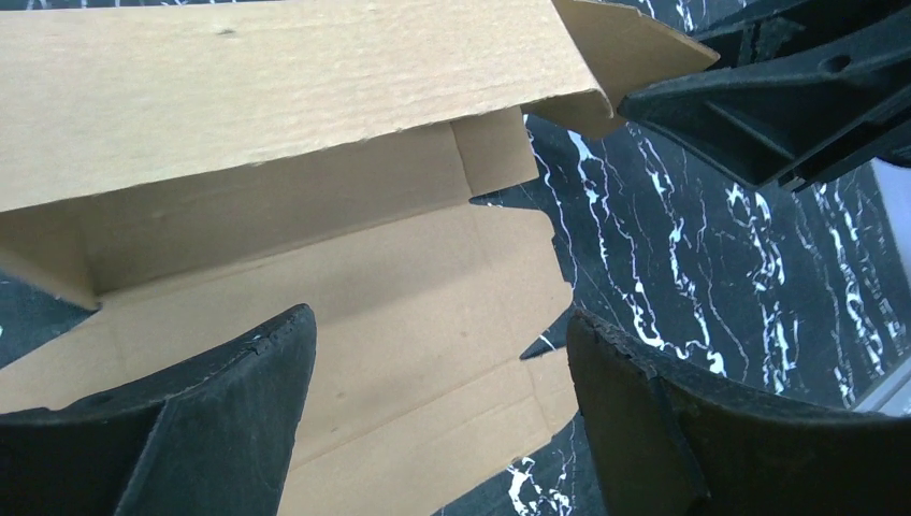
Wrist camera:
Operator: Please report the left/right offset of the cardboard @ (239, 96) from the gripper. [mm] Roughly is fine.
Robot: 50mm left
Operator: What advance is still needed to bring the fingertips level with the cardboard @ (239, 96) (mm)? Roughly is fine.
Robot: 24mm
